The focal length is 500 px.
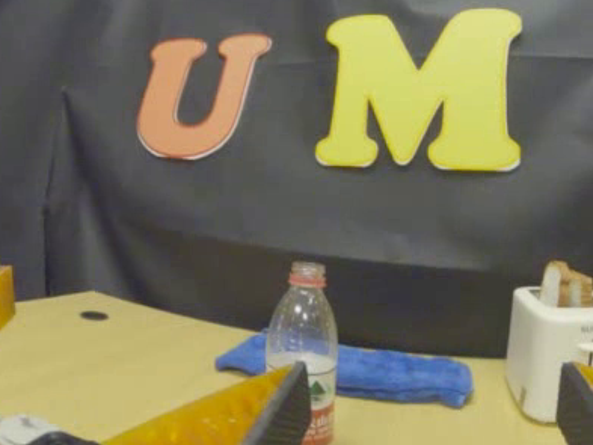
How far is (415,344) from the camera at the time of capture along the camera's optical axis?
0.758 metres

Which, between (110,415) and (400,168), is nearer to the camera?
(110,415)

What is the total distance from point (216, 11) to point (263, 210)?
0.532m

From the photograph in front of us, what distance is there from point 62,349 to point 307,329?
48.7 cm

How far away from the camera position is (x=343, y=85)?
79.9 centimetres

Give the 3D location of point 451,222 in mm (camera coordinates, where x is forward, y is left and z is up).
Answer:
(701, -232, -2)

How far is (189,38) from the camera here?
1011mm

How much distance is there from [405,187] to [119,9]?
3.277ft

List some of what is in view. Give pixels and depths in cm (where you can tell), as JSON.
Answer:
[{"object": "teapot", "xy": [21, 429]}, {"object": "bottle", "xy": [304, 325], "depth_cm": 38.8}]

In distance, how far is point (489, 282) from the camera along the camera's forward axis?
0.682m

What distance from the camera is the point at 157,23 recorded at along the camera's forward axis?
3.540 feet

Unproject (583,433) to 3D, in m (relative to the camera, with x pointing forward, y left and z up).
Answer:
(0.105, -0.072, -0.071)

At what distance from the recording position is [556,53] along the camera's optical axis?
62.3 centimetres

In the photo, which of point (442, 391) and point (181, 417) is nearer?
point (181, 417)

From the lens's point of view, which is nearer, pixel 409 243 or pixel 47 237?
pixel 409 243

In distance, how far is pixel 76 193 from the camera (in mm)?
1141

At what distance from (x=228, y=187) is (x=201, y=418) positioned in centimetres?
79.4

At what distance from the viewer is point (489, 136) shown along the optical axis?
26.54 inches
